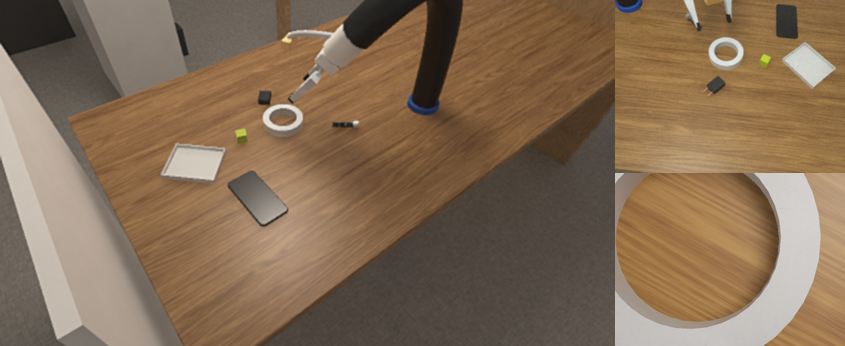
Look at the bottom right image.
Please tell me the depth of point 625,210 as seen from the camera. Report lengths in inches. 8.8 in
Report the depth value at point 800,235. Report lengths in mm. 194 mm
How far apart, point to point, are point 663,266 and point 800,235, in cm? 6.8 cm
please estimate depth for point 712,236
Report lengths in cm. 22.0 cm
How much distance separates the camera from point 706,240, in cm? 22.1 cm
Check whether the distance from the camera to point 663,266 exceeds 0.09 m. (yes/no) Yes
